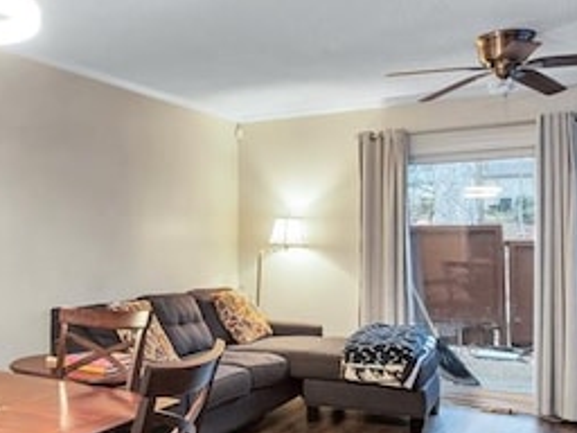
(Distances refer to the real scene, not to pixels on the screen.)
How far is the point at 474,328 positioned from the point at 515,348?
316 mm

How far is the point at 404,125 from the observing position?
19.5ft

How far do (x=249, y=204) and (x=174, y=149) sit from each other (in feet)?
3.97

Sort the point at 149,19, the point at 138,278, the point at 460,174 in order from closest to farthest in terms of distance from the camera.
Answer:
1. the point at 149,19
2. the point at 138,278
3. the point at 460,174

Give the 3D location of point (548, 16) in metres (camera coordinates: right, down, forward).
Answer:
(1.28, -1.03, 3.97)

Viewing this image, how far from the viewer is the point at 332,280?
6.16 m

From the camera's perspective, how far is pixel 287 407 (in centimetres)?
539

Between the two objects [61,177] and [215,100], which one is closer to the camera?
[61,177]

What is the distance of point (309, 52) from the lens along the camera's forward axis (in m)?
4.42

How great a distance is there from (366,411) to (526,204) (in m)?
2.11

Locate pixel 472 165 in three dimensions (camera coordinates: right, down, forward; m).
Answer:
(1.38, -0.39, 5.90)

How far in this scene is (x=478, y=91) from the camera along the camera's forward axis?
565cm

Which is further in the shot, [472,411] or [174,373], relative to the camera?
[472,411]

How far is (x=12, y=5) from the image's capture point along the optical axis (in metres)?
1.89

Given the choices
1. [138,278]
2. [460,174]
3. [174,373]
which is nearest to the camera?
[174,373]

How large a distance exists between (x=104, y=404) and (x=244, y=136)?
467 cm

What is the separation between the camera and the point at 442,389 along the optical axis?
229 inches

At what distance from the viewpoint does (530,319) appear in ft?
18.6

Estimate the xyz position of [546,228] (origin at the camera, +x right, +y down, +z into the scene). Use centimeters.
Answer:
(177, 10, 542)

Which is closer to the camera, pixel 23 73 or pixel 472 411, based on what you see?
pixel 23 73

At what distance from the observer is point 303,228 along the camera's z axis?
618cm

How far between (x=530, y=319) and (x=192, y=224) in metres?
2.70

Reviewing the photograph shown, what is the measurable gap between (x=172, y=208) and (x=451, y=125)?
231 cm
